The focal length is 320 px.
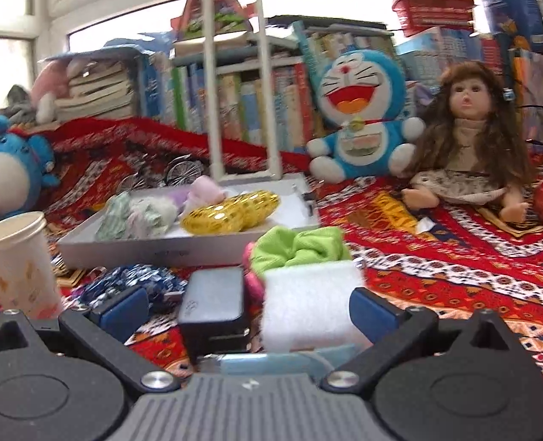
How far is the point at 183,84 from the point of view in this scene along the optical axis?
0.596 metres

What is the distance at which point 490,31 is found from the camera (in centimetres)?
57.3

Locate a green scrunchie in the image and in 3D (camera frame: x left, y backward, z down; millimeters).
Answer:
[298, 248], at (-20, -229, 20)

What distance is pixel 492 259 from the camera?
261 millimetres

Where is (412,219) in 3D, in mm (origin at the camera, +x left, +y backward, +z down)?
(-174, -366, 0)

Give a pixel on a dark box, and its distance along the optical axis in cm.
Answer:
[213, 303], 19.3 cm

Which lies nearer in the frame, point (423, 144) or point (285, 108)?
point (423, 144)

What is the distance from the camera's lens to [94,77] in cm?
56.9

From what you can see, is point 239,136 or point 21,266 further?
point 239,136

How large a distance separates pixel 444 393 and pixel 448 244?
0.970 ft

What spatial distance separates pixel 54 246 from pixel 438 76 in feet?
2.590

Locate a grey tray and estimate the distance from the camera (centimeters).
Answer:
(153, 250), 30.4 centimeters

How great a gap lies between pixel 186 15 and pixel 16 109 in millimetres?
495

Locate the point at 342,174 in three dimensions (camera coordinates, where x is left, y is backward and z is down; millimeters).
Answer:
(-123, -537, -78)

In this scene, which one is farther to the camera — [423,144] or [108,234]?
[423,144]

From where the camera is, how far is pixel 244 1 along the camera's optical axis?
2.013 ft

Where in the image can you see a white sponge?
[309, 307]

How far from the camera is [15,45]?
586 mm

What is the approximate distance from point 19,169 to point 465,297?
0.735 meters

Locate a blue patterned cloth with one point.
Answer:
(128, 282)

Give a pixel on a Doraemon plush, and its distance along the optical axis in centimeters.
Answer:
[362, 116], 49.8 centimeters

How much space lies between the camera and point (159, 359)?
0.191 m

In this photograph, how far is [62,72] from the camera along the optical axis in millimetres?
550
